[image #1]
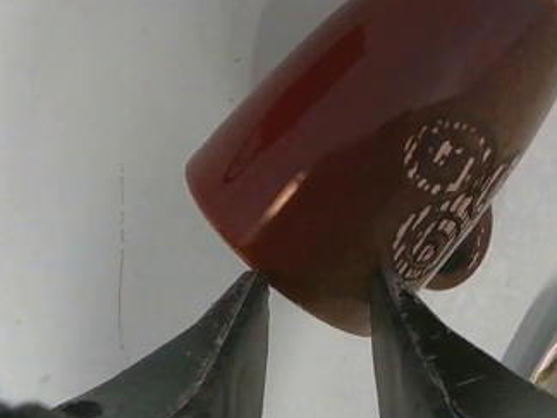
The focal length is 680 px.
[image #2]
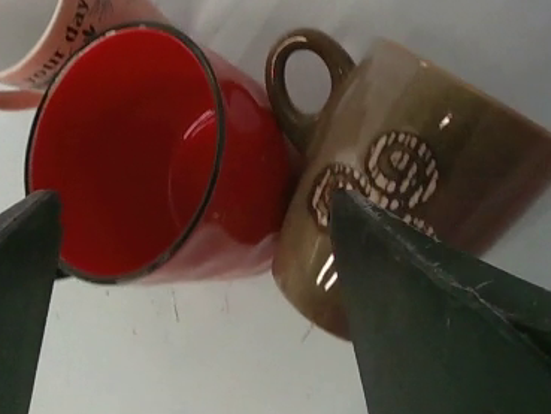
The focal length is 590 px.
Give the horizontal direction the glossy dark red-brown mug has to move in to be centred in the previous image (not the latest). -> left
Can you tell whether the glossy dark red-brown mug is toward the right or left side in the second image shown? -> left
